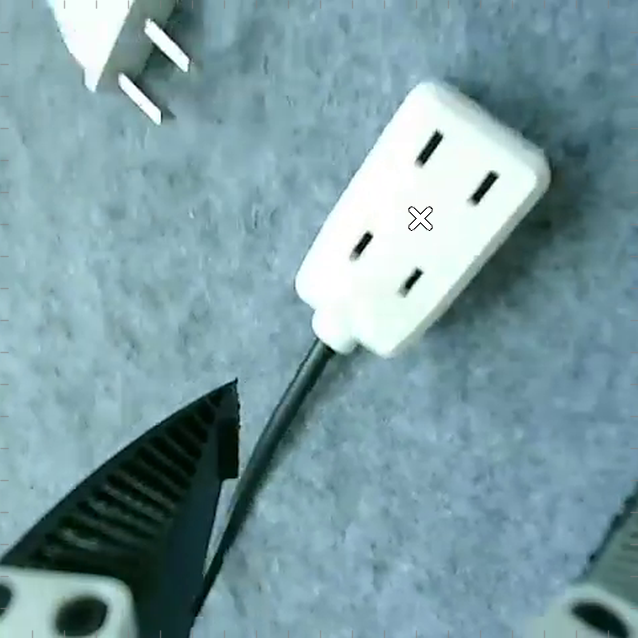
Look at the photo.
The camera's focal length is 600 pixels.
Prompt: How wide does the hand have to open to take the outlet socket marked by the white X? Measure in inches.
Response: I'd say 1.2 inches.

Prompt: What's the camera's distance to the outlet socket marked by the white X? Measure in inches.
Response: That's 4.5 inches.

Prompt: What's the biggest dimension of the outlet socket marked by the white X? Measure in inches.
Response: Roughly 2.3 inches at its longest.

